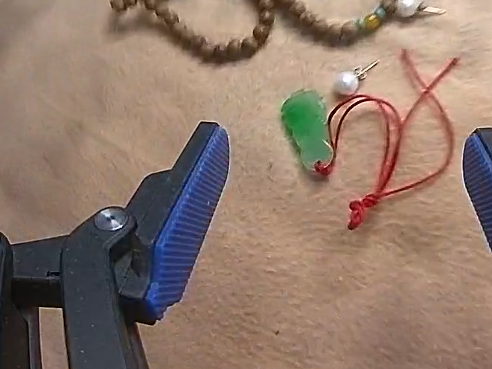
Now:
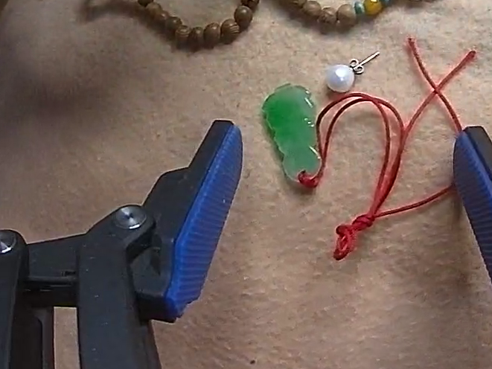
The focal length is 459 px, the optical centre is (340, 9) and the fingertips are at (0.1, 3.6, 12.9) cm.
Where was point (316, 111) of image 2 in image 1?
[327, 111]
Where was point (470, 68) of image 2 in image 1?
[455, 72]
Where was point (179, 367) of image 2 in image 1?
[208, 345]
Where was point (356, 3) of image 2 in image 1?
[358, 20]
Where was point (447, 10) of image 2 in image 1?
[434, 24]
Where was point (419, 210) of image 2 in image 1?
[416, 189]
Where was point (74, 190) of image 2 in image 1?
[105, 191]
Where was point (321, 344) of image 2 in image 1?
[336, 311]
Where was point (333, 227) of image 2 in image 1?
[344, 207]
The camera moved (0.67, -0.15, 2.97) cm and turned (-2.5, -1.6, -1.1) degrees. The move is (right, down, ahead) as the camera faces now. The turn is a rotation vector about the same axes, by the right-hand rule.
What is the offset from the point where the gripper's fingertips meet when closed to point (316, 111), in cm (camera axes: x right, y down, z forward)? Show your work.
Same point in image 1: (327, 111)
Lens distortion: small
With the camera's turn undone = (327, 111) rotated by (2.5, 1.6, 1.1) degrees = (338, 90)
Shift in x = 338 - 316 = 22 px
Pixels from centre = 338 - 340 = -2 px
Depth = (focal length · move right - pixels from centre · move ahead) / shift = (459 · 0.67 - (-2) · 2.97) / 22 = (307.53 - (-5.94)) / 22 = 313.47 / 22 = 14.2 cm
Right of the camera = (x - centre x) · depth / focal length = (316 - 340) · 14.2 / 459 = -0.7 cm
Down from the camera = (y - centre y) · depth / focal length = (111 - 9) · 14.2 / 459 = 3.2 cm
From the fingertips = (right, down, depth) - fingertips = (-0.7, 3.2, 14.2) - (0.1, 3.6, 12.9) = (-0.8, -0.4, 1.3) cm
Would closing now pinch that exact spot? maybe
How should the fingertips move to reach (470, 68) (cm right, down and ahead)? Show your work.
Same point in image 1: (455, 72)
Lens distortion: small
With the camera's turn undone = (455, 72) rotated by (2.5, 1.6, 1.1) degrees = (467, 54)
Shift in y = 54 - 68 = -14 px
Pixels from centre = 54 - 9 = 45 px
Depth = (focal length · move down - pixels from centre · move ahead) / shift = (459 · (-0.15) - 45 · 2.97) / (-14) = (-68.85 - 133.65) / (-14) = -202.5 / (-14) = 14.5 cm
Right of the camera ≈ 4.3 cm
Down from the camera ≈ 1.9 cm
From the fingertips = (right, down, depth) - fingertips = (4.3, 1.9, 14.5) - (0.1, 3.6, 12.9) = (4.2, -1.7, 1.6) cm
Would closing now pinch that exact spot? no
